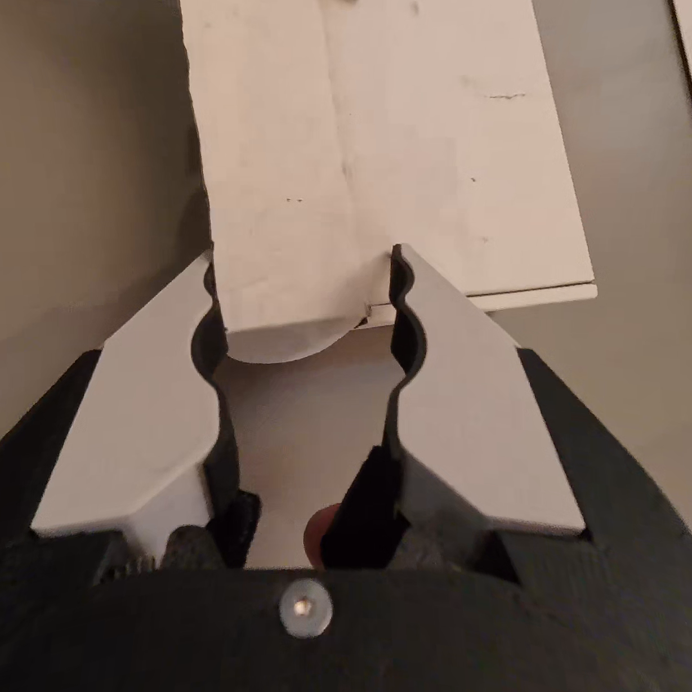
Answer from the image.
depth to the point at <656, 65> - 0.308 m
the point at <14, 228> distance to camera - 0.149 m
lens-to-point at <348, 186> distance - 0.144 m
the point at <173, 88> distance to camera - 0.174 m
depth offset the point at <81, 85> relative to the point at <523, 393> - 0.073 m
the point at <74, 241> camera distance - 0.158 m
